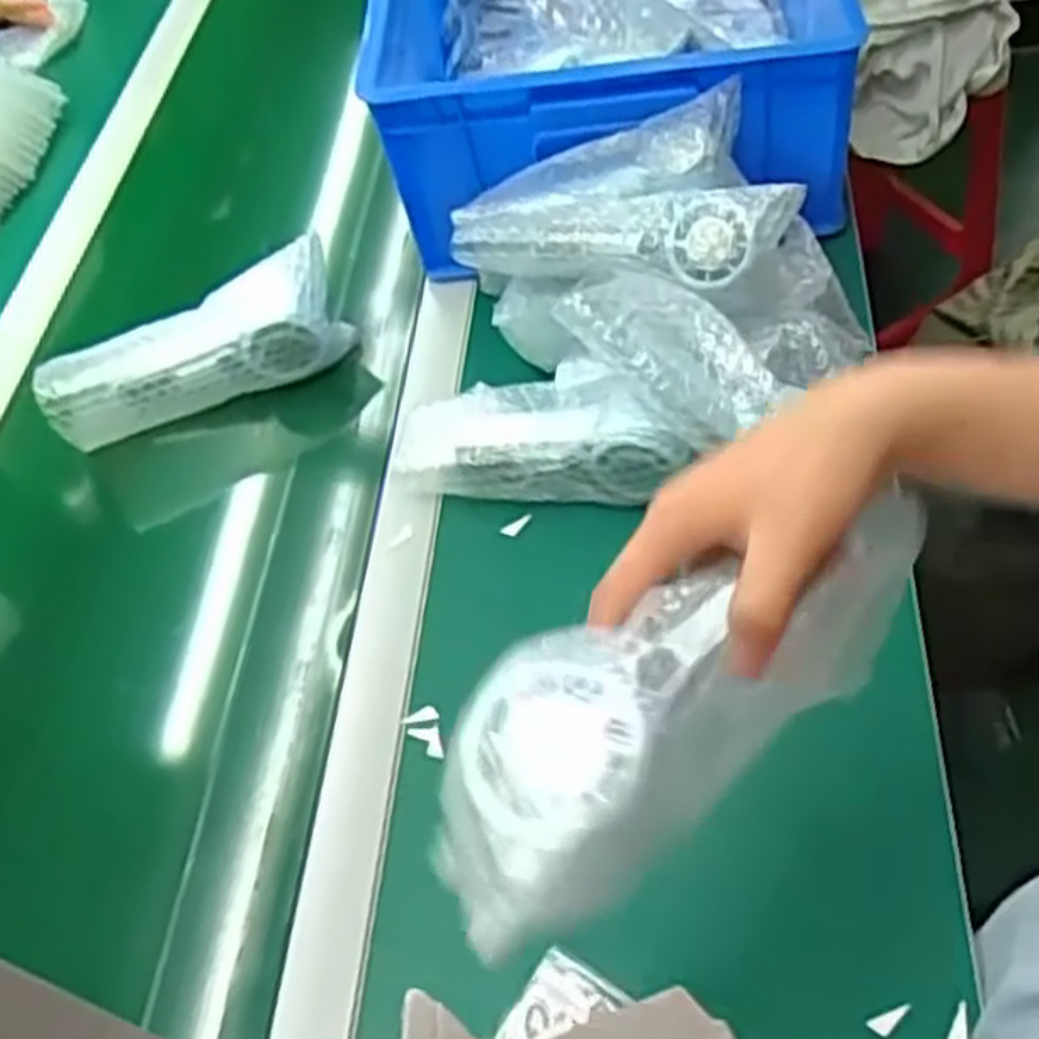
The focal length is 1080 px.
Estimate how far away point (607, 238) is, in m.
0.654
